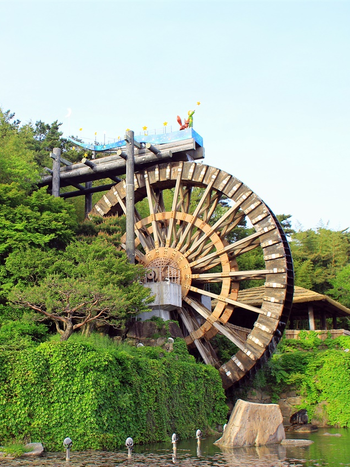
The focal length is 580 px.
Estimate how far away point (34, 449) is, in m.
10.445
